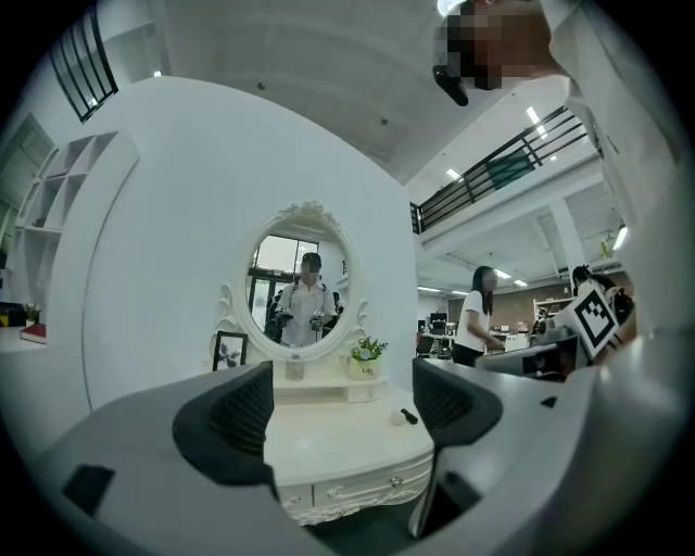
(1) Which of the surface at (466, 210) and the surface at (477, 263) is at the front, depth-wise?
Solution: the surface at (466, 210)
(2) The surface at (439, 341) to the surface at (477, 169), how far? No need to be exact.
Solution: 4.8 metres
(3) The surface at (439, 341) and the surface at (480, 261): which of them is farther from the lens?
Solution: the surface at (439, 341)
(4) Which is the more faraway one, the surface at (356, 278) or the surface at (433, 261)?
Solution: the surface at (433, 261)
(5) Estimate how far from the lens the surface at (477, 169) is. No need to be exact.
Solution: 2.1 metres
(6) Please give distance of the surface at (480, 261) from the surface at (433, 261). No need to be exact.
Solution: 1.4 metres
